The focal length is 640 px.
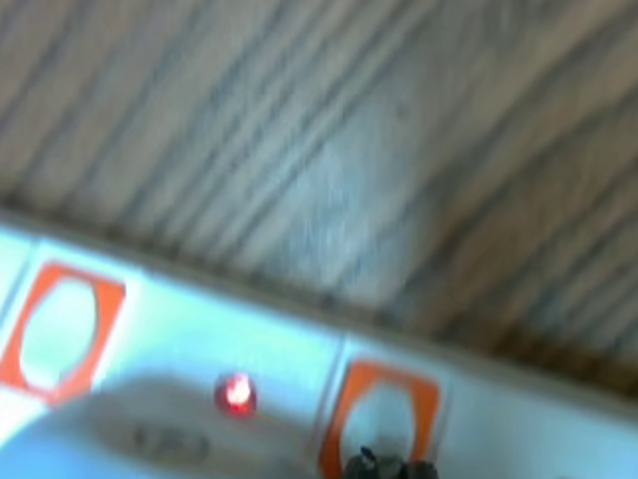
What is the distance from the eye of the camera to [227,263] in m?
0.13

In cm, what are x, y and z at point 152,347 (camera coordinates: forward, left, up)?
(10.6, 2.6, -1.7)

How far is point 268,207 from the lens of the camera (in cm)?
12.5

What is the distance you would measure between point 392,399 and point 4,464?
0.174 ft

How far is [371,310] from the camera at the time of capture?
0.12 meters

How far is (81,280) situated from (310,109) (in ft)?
0.16

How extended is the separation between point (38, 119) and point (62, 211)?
0.061 feet

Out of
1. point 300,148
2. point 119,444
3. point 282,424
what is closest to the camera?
point 119,444

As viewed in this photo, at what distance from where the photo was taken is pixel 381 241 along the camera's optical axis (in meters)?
0.12

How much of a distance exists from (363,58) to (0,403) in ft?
0.28

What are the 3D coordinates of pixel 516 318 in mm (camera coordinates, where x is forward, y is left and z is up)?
(117, -37, -15)

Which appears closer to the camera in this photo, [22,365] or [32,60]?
[22,365]

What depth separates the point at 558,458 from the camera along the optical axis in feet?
0.31

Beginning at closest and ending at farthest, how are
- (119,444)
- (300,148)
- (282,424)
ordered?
(119,444), (282,424), (300,148)

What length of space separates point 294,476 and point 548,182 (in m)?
0.07

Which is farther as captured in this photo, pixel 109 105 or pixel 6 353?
pixel 109 105

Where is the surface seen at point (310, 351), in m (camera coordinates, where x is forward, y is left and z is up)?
(0.103, 0.001, -0.018)

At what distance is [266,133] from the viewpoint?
124 millimetres

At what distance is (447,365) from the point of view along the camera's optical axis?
0.10 metres

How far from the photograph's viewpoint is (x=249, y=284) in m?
0.12

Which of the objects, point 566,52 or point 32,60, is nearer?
point 566,52

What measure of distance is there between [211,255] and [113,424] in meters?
0.05

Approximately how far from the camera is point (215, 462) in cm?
8.2
